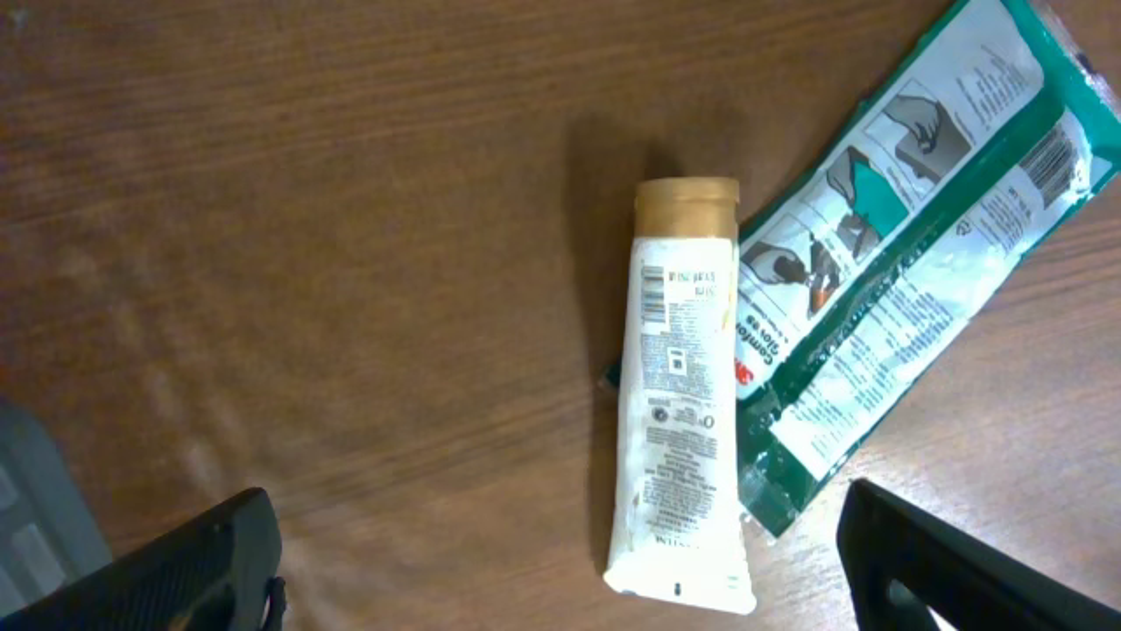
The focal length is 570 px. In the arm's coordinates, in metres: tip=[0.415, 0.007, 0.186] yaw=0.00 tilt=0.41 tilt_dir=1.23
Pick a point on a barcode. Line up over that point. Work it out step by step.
Barcode: at (1048, 163)
Where the gripper would land: (506, 355)
Offset right in the picture ≈ 0.296 m
Offset up in the picture ≈ 0.104 m
Picture right, in the arm's axes = (cos(yaw), sin(yaw)) = (cos(0.00), sin(0.00)) = (1.000, 0.000)
Picture up, in the arm's axes = (-sin(yaw), cos(yaw)) = (0.000, 1.000)
Move = offset right · picture right + offset up · picture up = 0.296 · (1.000, 0.000) + 0.104 · (0.000, 1.000) = (0.296, 0.104) m
Target = tip + move = (0.415, 0.007) + (0.296, 0.104) = (0.711, 0.111) m
Distance to move = √(0.296² + 0.104²) = 0.314 m
Lined up before moving (within 0.02 m)? 0.314 ≥ 0.02, so no
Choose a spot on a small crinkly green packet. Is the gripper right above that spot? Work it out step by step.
Small crinkly green packet: at (974, 155)
Where the gripper would land: (506, 355)
Offset right in the picture ≈ 0.250 m
Offset up in the picture ≈ 0.107 m
Picture right, in the arm's axes = (cos(yaw), sin(yaw)) = (cos(0.00), sin(0.00)) = (1.000, 0.000)
Picture up, in the arm's axes = (-sin(yaw), cos(yaw)) = (0.000, 1.000)
Move = offset right · picture right + offset up · picture up = 0.250 · (1.000, 0.000) + 0.107 · (0.000, 1.000) = (0.250, 0.107) m
Target = tip + move = (0.415, 0.007) + (0.250, 0.107) = (0.665, 0.114) m
Distance to move = √(0.250² + 0.107²) = 0.272 m
Lined up (within 0.02 m)? 0.272 ≥ 0.02, so no
